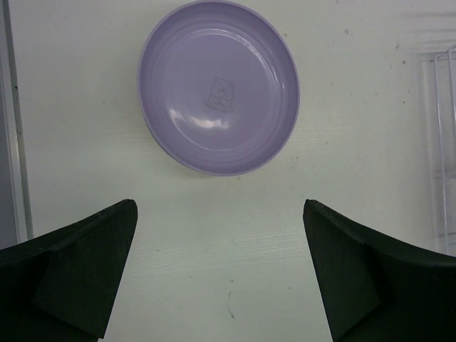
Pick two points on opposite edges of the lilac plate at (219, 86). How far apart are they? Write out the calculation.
Real size ≈ 19.5 cm
Opposite edges: (138, 88), (298, 88)
Size in the image = 298 − 138 = 160 px
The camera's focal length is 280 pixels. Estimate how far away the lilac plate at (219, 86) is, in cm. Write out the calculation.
Depth = focal length × real size ÷ size in the image = 280 × 19.5 ÷ 160 = 34.1 cm
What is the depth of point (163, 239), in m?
0.39
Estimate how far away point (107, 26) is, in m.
0.36
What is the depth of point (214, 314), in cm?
40.6
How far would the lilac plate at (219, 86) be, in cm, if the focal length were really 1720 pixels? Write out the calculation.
Depth = focal length × real size ÷ size in the image = 1720 × 19.5 ÷ 160 = 209.6 cm
